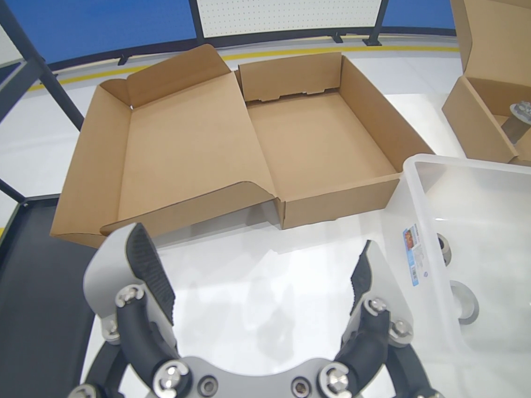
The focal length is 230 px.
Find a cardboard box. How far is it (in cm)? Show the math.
Position in the image: (171, 150)
Endpoints: (73, 153), (405, 121)
Apparent size = sqrt((405 - 73)^2 + (153 - 121)^2) = 334 px
Physical size ≈ 43.9 cm
Distance = focal length * physical size / apparent size = 230 * 43.9 / 334 = 30.2 cm
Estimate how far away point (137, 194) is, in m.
0.29
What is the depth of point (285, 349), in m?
0.23
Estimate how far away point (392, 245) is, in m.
0.26
